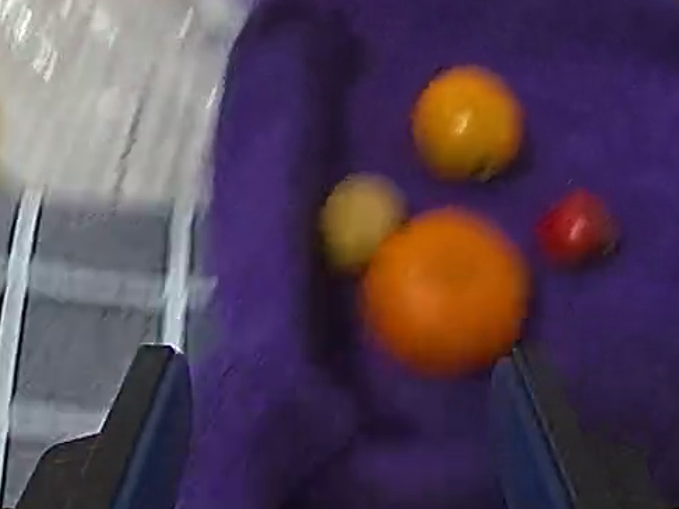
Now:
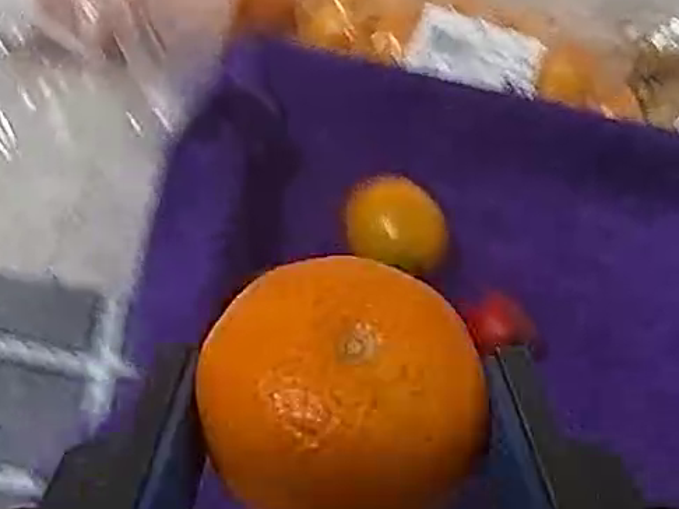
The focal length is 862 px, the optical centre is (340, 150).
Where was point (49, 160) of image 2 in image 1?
[97, 68]
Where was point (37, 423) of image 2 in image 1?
[110, 360]
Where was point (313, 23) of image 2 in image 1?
out of view
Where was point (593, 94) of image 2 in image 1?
out of view
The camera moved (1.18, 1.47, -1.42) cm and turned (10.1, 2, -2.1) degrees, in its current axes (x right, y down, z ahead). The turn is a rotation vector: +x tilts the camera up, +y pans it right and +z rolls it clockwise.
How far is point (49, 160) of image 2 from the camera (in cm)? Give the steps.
Match in image 1: (97, 68)
Lens distortion: too large to triangulate
Depth by eye ≈ 28.4 cm
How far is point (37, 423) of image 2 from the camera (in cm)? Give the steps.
Match in image 1: (110, 360)
Lens distortion: too large to triangulate
Depth by eye ≈ 20.5 cm
